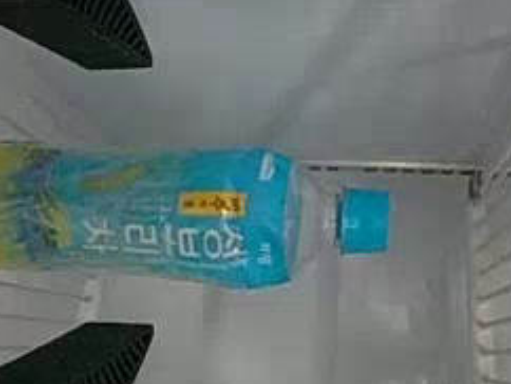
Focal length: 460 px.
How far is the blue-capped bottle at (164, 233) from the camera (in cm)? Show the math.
Real size ≈ 5.6 cm
Edge pixels: (164, 278), (166, 153)
Size in pixels = √((166 - 164)² + (278 - 153)²) = 125 px
Depth = focal length × real size / size in pixels = 460 × 5.6 / 125 = 20.6 cm
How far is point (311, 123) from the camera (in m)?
0.286
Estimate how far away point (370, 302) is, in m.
0.345
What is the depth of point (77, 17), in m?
0.131
